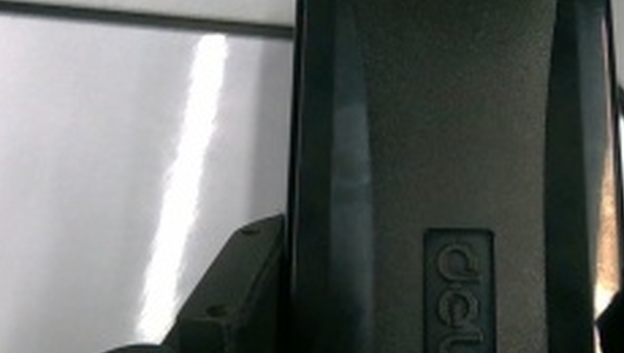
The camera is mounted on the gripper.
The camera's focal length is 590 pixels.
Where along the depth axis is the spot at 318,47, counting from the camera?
3.3in
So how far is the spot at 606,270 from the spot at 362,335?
1.3in
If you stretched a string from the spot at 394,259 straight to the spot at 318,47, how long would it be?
1.2in
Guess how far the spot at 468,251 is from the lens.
2.9in
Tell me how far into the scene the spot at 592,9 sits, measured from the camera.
3.2in
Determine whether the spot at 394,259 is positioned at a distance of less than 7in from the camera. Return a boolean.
True
